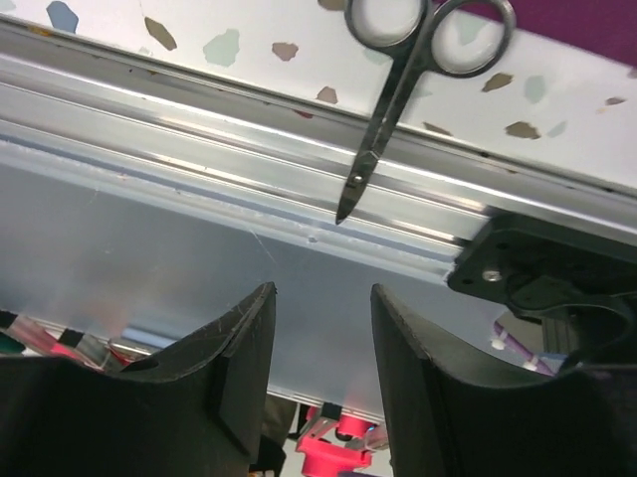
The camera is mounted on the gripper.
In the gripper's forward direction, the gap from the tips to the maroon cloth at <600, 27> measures 4.2 centimeters.
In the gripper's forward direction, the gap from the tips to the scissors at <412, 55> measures 5.5 centimeters.
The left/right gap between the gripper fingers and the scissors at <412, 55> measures 3.1 centimeters to the right.
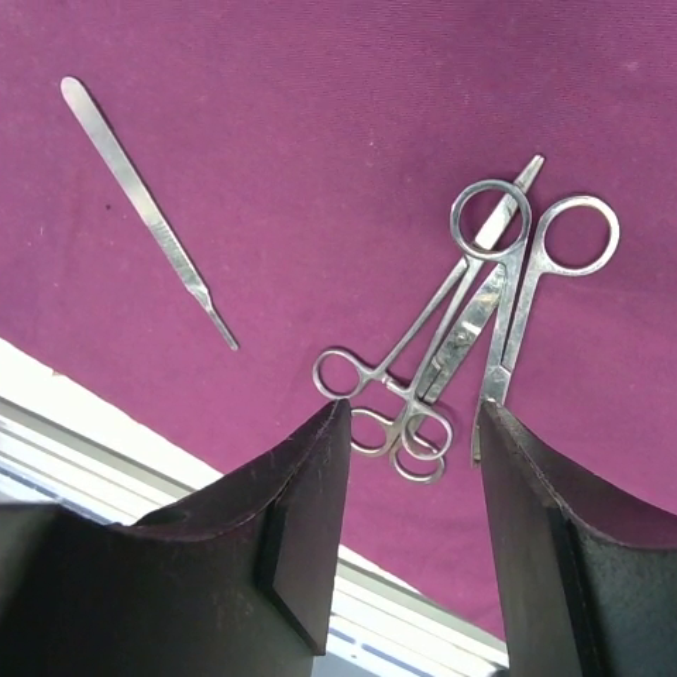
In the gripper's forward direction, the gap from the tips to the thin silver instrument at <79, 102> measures 12.8 centimeters.
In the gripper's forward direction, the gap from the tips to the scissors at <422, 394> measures 5.6 centimeters.
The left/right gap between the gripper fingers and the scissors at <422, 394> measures 0.3 centimeters to the right.
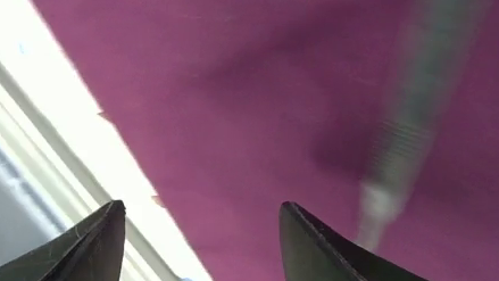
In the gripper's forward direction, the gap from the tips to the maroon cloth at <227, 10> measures 5.3 centimeters.
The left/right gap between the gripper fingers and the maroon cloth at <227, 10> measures 0.9 centimeters to the right.
